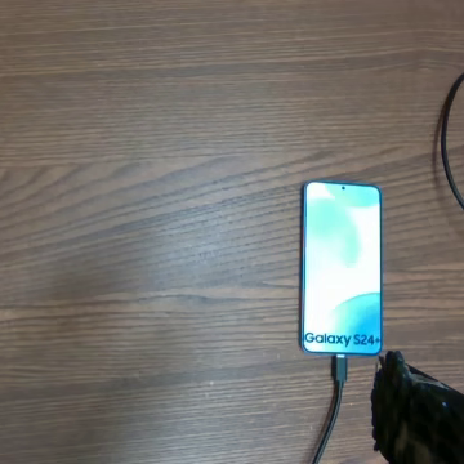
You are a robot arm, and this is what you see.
- What does the phone measure across in centimeters? Round it.
- Around 8 centimetres across.
- Estimate the actual length of the phone. Report lengths in centimeters. Round it.
- 16 centimetres end to end.
